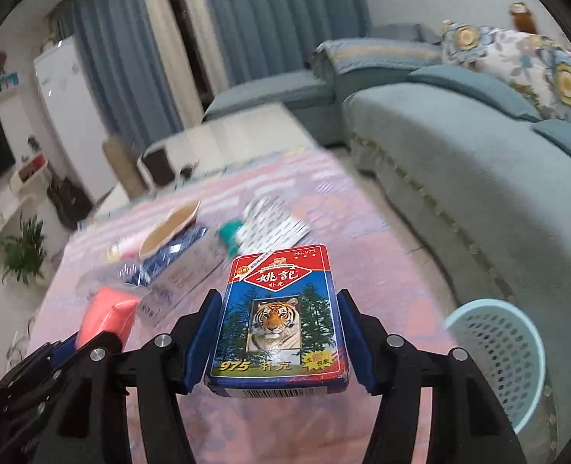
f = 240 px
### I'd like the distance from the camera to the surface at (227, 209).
Its depth is about 37.5 cm.

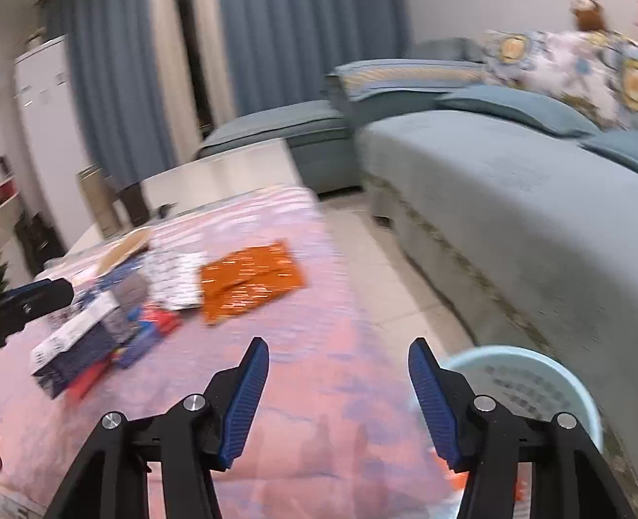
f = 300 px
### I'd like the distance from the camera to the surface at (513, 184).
Its depth is about 41.5 cm.

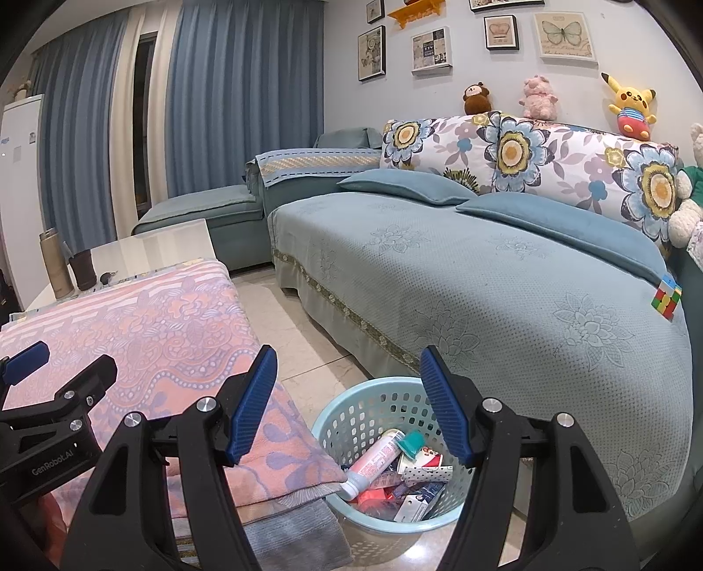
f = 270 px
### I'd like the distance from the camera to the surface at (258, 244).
Its depth is about 140.2 cm.

